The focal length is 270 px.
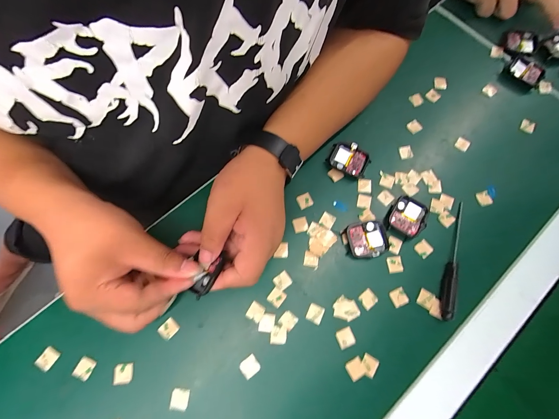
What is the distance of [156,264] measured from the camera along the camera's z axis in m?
0.236

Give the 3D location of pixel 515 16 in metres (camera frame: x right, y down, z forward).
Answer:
(0.340, -0.279, 0.395)

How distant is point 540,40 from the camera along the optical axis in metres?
0.386

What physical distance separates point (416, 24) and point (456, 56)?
14.9 cm

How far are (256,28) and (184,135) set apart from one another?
4.06 inches

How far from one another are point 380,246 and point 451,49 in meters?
0.325

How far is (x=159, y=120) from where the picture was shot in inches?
9.26

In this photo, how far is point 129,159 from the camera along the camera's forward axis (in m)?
0.264

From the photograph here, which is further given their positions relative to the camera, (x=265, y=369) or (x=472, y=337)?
(x=472, y=337)

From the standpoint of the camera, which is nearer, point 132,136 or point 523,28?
point 132,136

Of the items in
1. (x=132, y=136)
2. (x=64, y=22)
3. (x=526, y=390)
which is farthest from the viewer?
(x=526, y=390)

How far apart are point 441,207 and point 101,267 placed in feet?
1.142

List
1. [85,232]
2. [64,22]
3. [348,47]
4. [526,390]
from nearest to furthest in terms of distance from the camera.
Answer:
[64,22], [85,232], [348,47], [526,390]

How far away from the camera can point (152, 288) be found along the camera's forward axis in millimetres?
231

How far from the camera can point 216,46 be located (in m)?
0.194

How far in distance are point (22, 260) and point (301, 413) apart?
1.132 m

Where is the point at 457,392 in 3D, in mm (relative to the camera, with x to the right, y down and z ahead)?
(171, 175, 263)

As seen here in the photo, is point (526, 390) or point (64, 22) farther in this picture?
point (526, 390)

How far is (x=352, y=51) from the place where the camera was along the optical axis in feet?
0.939

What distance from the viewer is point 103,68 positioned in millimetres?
190

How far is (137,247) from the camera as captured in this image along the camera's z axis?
0.764 feet

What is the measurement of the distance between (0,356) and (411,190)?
1.508ft

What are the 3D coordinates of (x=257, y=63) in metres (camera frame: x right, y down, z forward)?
(-0.018, -0.116, 0.218)
